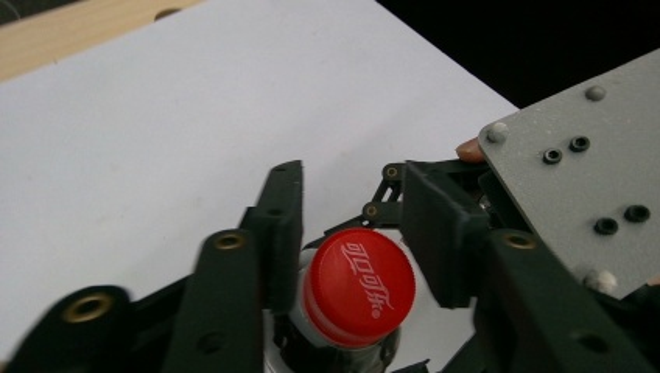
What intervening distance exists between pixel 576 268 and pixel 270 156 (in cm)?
28.7

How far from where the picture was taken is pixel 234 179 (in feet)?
1.053

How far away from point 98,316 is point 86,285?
0.261m

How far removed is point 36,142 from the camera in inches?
11.67

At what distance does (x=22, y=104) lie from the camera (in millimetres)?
308

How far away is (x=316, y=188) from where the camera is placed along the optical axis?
33.5 centimetres

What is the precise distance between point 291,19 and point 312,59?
0.239ft

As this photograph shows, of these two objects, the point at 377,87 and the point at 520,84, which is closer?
the point at 377,87

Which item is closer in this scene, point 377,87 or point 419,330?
point 419,330

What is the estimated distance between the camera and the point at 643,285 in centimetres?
8.8

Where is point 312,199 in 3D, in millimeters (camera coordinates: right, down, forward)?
(-18, 13, 329)

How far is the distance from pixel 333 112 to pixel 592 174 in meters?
0.311

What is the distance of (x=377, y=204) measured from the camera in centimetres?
17.1

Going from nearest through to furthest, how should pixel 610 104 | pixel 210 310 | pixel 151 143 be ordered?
pixel 210 310 → pixel 610 104 → pixel 151 143

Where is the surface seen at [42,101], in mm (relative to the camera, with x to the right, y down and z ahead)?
(-269, -80, 314)

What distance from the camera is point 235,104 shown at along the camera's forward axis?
35.9 centimetres

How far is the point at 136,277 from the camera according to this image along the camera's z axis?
0.266 meters
